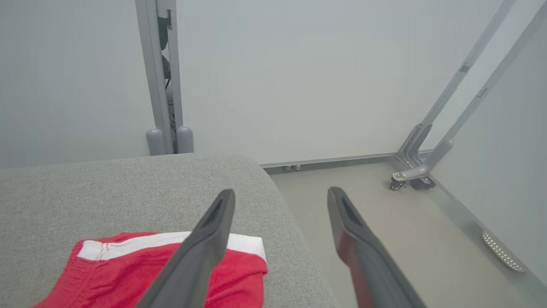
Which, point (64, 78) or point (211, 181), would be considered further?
point (64, 78)

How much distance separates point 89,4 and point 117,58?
10.3cm

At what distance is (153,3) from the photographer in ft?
1.477

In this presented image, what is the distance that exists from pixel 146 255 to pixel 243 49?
50.0 centimetres

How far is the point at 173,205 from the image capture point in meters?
0.275

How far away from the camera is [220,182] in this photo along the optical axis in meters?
0.325

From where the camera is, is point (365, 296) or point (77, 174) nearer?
point (365, 296)

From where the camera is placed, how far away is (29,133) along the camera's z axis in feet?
1.697

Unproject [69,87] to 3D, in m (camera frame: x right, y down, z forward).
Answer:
(-0.434, -0.142, 0.487)

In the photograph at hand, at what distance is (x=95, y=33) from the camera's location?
0.445 m

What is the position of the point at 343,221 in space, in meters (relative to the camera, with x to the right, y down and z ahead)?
(0.024, 0.023, 0.080)

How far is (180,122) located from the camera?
0.633 metres

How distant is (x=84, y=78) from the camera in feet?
1.603

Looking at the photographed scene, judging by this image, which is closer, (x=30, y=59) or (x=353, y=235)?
(x=353, y=235)

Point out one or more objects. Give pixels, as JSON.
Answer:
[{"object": "red shorts", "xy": [94, 278]}]

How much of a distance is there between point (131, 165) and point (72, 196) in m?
0.073

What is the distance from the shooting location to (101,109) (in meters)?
0.545

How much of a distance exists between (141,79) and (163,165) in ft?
1.045
